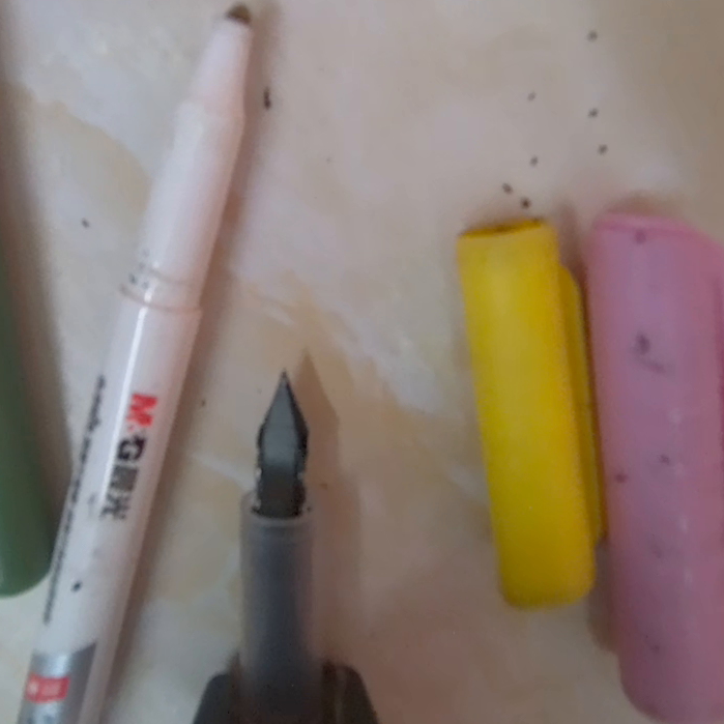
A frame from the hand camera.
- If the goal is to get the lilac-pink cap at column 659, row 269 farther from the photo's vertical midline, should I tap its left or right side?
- left
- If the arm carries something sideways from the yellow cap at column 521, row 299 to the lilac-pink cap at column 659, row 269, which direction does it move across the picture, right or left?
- right
